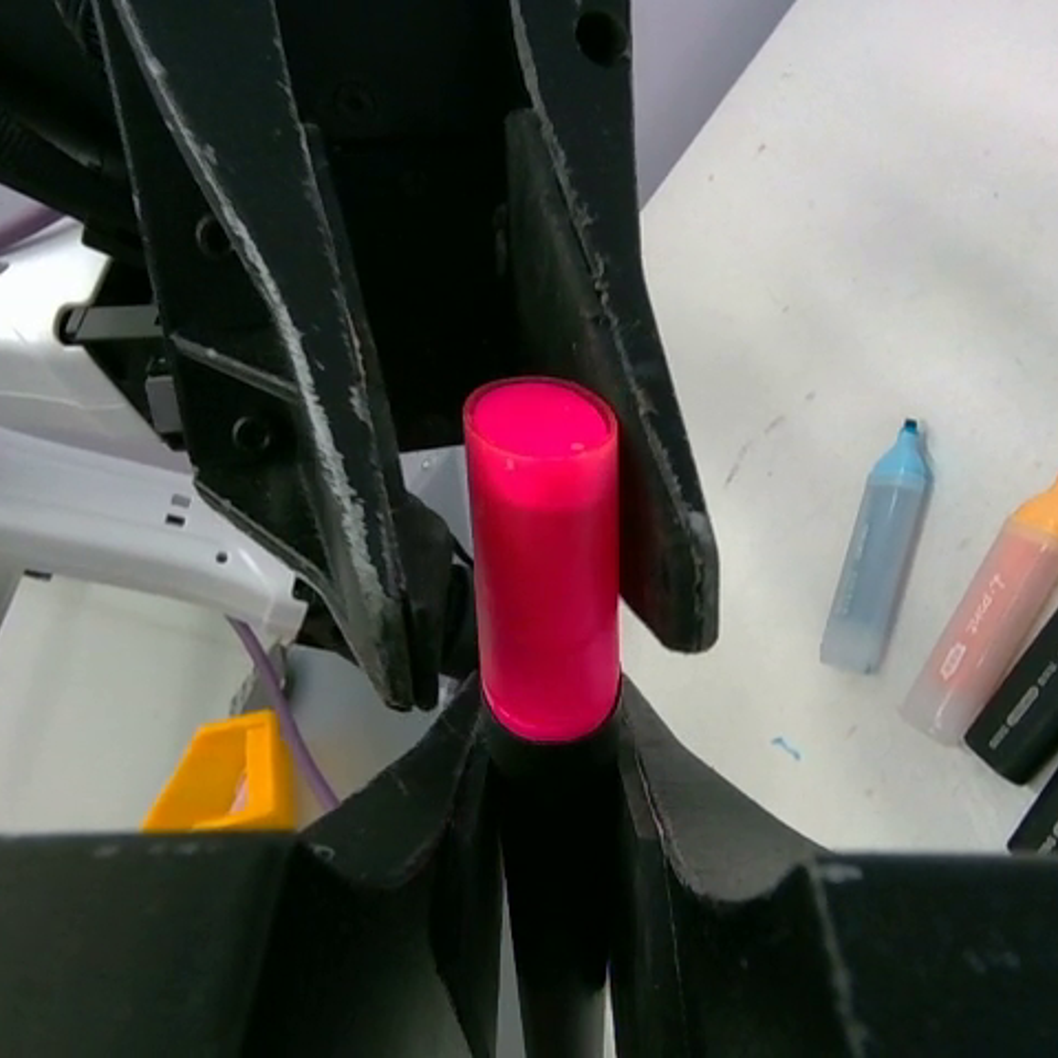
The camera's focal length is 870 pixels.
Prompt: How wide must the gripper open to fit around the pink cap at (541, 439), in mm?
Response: It's about 14 millimetres across.

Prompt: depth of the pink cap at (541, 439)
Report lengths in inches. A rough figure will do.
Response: The pink cap at (541, 439) sits about 3 inches away.

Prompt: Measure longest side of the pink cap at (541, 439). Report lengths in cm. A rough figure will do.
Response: 4 centimetres or so.

